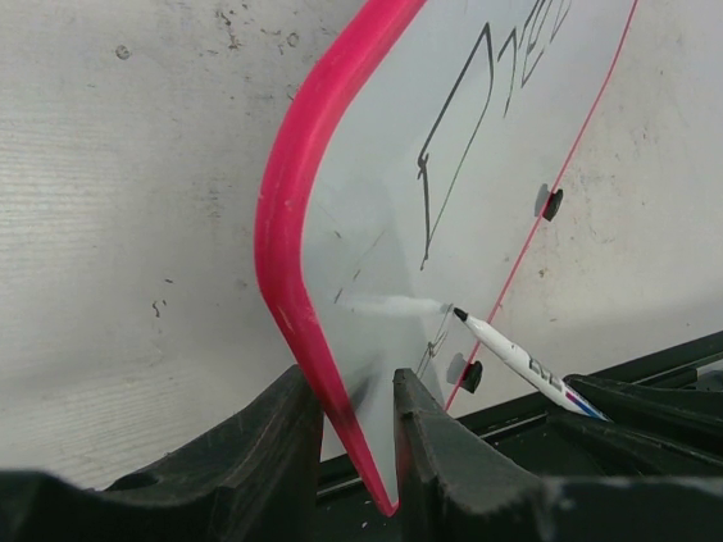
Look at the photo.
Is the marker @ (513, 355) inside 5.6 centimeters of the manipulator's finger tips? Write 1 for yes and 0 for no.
0

